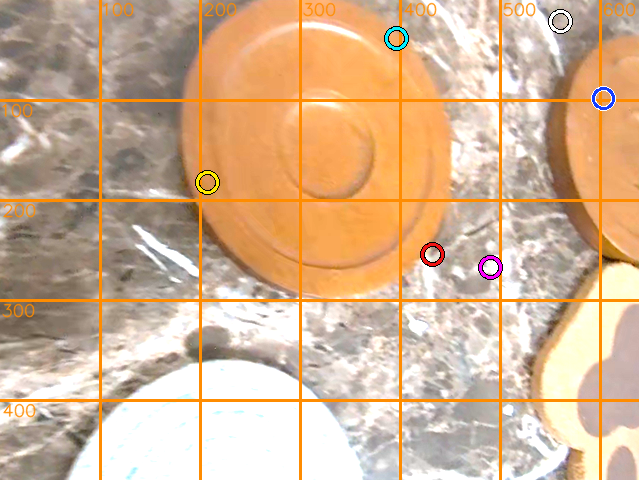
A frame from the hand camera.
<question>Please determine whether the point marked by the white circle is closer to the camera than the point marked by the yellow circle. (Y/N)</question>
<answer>N</answer>
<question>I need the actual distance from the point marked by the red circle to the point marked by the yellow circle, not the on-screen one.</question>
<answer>Roughly 9.9 cm</answer>
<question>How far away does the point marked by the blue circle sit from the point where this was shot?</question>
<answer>Roughly 24.1 cm</answer>
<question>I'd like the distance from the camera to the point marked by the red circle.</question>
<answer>Roughly 20.6 cm</answer>
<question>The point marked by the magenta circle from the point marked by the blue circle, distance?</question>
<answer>Roughly 10.2 cm</answer>
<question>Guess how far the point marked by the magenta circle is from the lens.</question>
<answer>Roughly 21.5 cm</answer>
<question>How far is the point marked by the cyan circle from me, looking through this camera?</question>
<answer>Roughly 20.2 cm</answer>
